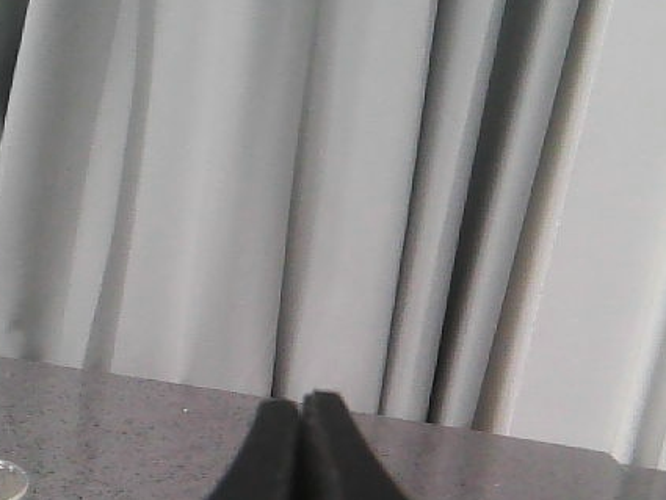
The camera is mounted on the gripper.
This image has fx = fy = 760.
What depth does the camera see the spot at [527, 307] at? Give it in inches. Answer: I'd say 30.6 inches.
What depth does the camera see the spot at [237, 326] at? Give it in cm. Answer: Estimated at 75.1 centimetres.
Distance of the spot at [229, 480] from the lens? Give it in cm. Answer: I'd estimate 8.8 centimetres.
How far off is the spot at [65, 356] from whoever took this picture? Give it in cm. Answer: It's about 76.2 centimetres away.
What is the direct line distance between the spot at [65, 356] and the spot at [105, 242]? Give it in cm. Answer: The distance is about 12.3 centimetres.
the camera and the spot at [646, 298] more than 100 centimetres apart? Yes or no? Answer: No.
